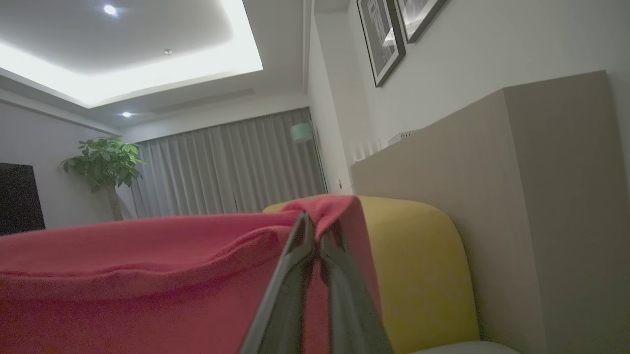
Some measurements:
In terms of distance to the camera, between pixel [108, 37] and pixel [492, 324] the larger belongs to pixel [108, 37].
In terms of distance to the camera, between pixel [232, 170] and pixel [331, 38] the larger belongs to pixel [232, 170].
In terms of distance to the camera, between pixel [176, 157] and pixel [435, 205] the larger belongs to pixel [176, 157].
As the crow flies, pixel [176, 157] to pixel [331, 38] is 3.1 meters.
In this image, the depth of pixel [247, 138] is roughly 3.9 meters.
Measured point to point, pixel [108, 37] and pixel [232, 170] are 2.1 meters apart.
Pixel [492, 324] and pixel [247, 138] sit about 3.9 meters from each other.
